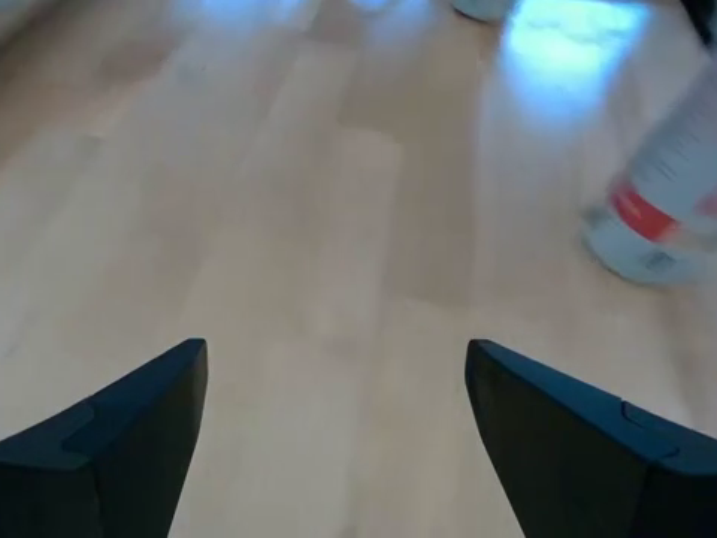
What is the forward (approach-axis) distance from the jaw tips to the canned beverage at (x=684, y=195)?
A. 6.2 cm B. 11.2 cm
B
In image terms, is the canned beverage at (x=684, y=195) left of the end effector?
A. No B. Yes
A
